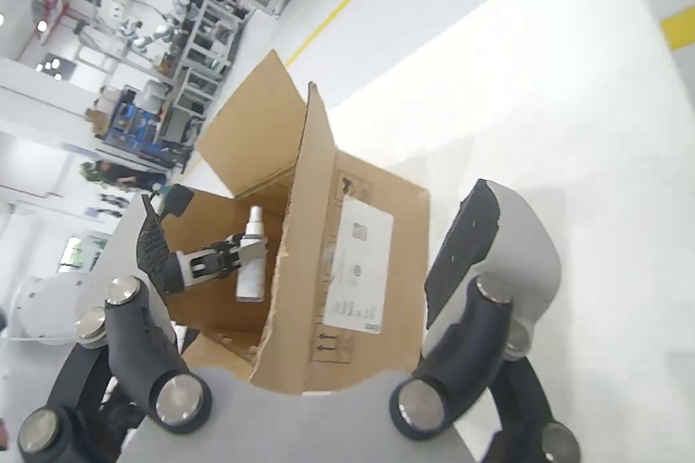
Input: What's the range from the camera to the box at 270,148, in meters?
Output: 0.436 m.
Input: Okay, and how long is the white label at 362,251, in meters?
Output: 0.120 m.
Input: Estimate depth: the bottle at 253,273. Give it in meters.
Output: 0.451 m.
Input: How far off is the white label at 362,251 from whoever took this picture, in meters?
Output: 0.310 m.
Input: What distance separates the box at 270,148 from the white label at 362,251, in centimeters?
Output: 19.9 cm.
